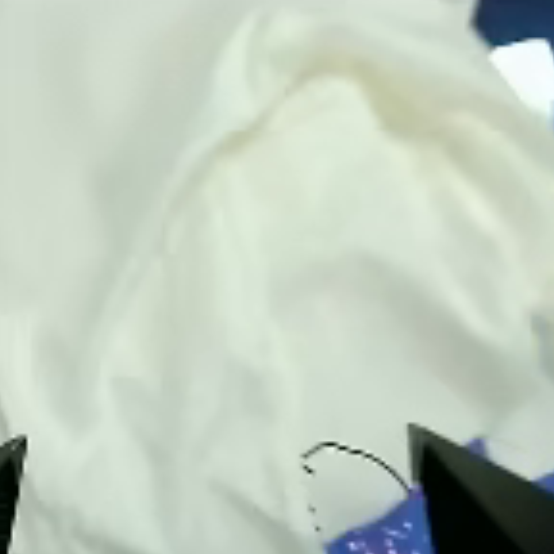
(1) I'd like the distance from the camera to the point at 332,517. (Unit: millimetres)
Solution: 341mm
(2) Compute the depth of the point at 336,517 in camera coordinates. (Unit: millimetres)
Solution: 341mm
(3) I'd like the distance from the camera to the point at 48,78. (Unit: millimetres)
Solution: 360mm
(4) The point at 251,409 is how far from the camera (millimetres)?
Solution: 317mm
